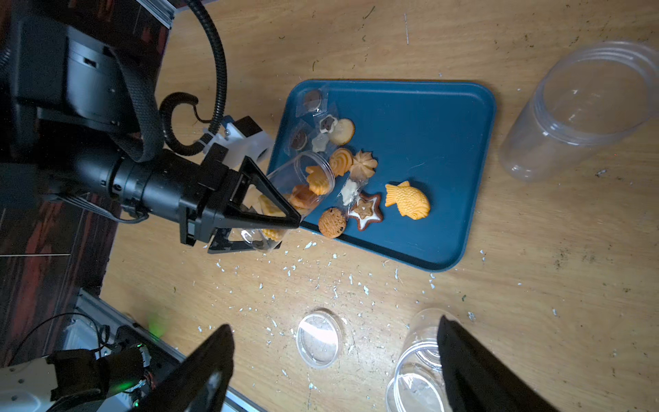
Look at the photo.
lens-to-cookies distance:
28 centimeters
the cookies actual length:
6 centimeters
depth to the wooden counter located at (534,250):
24 centimeters
